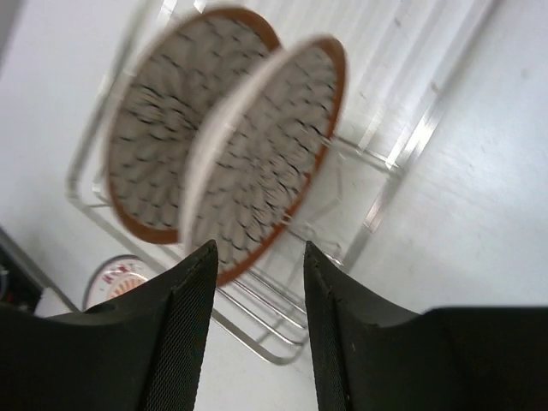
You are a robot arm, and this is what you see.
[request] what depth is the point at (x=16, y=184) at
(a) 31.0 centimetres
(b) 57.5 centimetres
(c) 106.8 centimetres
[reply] b
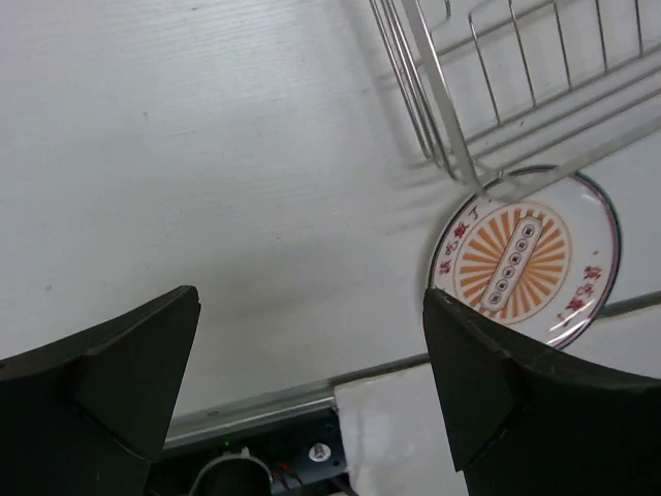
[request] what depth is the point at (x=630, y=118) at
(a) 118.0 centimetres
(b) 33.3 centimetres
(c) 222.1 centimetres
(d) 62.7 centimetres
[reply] b
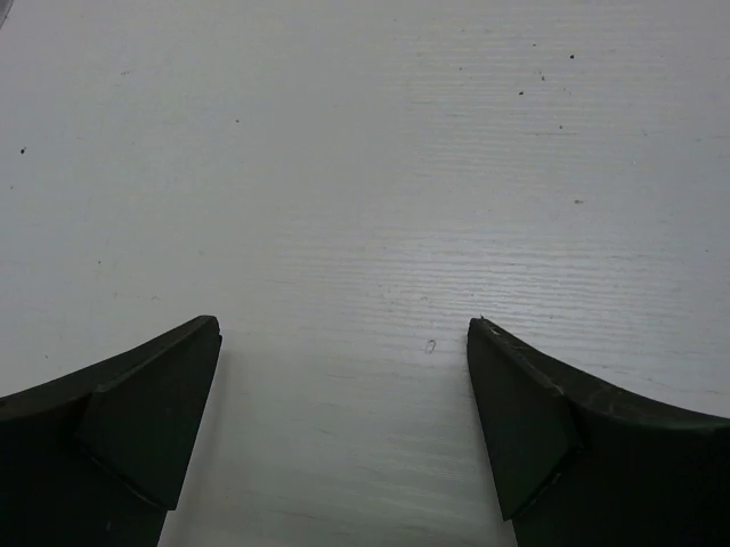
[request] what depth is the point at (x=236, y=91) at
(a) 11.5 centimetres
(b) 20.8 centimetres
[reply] b
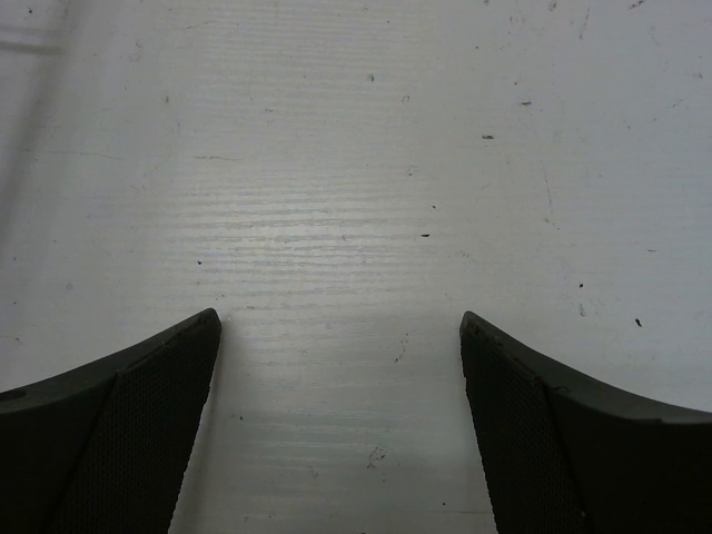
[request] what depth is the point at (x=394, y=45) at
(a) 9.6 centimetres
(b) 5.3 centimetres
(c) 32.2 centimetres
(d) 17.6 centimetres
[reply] d
